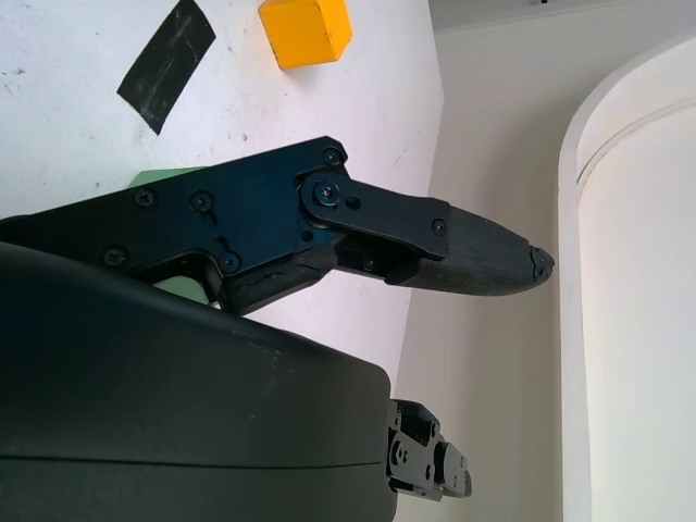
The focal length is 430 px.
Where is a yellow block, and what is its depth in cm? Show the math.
Location: (308, 32)
Endpoints: (266, 34), (351, 34)
Apparent size = 351 - 266 = 85 px
Actual size ≈ 6.8 cm
Distance from the camera = focal length × actual size / apparent size = 430 × 6.8 / 85 = 34.4 cm
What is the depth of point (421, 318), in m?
1.031
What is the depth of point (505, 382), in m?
0.898
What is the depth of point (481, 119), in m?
1.446
